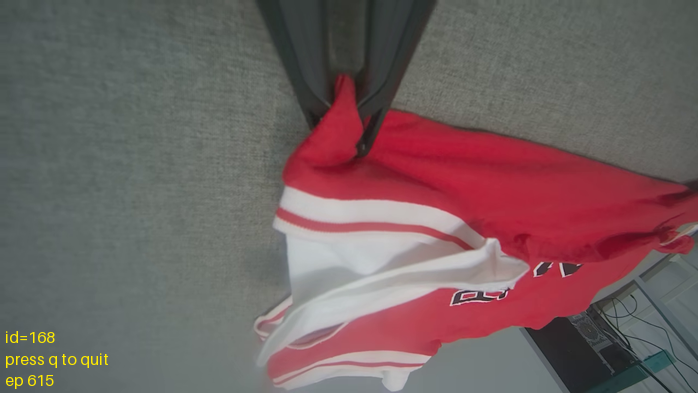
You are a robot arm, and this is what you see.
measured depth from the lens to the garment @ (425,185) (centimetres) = 11.4
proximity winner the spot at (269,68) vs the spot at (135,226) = spot at (269,68)
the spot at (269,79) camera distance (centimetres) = 8.7
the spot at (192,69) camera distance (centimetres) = 8.0
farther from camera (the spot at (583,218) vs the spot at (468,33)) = spot at (583,218)
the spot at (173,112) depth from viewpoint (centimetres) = 8.6
